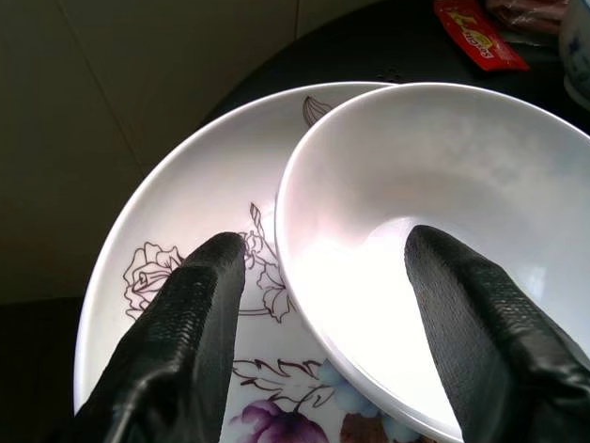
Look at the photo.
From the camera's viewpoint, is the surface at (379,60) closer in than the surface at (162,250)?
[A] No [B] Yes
A
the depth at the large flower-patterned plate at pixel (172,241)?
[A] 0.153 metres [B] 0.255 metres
A
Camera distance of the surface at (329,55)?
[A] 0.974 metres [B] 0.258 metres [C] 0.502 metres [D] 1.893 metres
B
